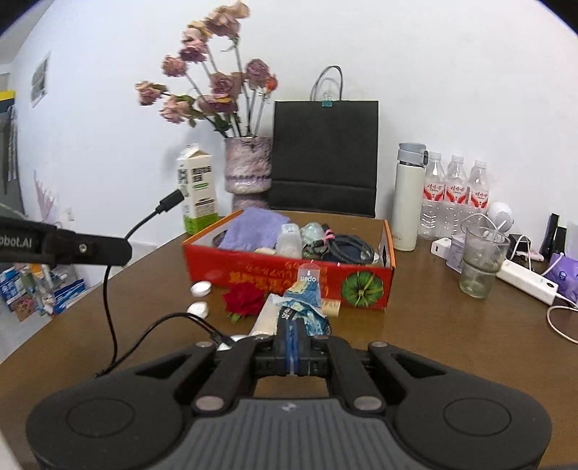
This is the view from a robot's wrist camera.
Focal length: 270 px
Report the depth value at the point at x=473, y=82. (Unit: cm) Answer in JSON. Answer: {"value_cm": 44.8}
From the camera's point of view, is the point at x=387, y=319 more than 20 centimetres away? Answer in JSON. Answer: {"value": true}
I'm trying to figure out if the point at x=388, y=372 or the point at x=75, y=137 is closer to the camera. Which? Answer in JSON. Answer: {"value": "point at x=388, y=372"}
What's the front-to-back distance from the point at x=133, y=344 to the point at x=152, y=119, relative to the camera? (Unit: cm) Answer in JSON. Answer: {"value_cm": 48.7}
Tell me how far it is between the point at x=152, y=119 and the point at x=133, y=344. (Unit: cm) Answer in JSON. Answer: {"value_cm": 84.3}
